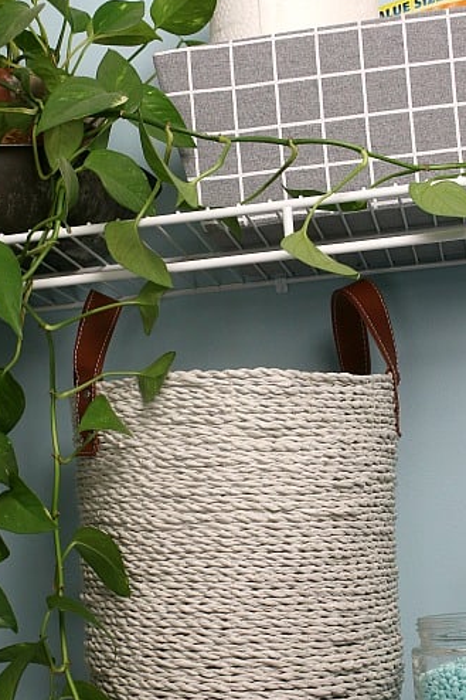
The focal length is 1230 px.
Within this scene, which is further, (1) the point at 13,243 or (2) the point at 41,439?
(2) the point at 41,439

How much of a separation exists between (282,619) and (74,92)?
0.42 m

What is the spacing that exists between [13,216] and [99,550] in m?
0.28

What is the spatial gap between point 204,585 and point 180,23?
45cm

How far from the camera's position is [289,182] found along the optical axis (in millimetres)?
979

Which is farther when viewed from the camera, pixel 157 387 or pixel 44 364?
pixel 44 364

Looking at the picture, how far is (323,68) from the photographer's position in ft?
3.19

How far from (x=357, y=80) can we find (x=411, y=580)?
46 cm

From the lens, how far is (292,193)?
97 cm

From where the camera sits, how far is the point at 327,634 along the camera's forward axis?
0.92 meters

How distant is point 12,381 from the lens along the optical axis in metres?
0.94

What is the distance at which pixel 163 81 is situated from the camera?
1012 mm

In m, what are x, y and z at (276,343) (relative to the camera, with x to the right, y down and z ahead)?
(0.04, -0.01, 1.20)

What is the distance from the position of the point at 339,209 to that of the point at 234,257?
9 cm

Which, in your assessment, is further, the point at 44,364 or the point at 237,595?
the point at 44,364

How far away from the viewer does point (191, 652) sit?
2.99 feet

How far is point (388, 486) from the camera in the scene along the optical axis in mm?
994

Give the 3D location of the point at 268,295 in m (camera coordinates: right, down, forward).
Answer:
(0.03, -0.05, 1.21)

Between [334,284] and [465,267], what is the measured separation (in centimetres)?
13

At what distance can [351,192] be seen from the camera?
37.9 inches

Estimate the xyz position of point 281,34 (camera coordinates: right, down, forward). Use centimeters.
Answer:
(4, -25, 98)
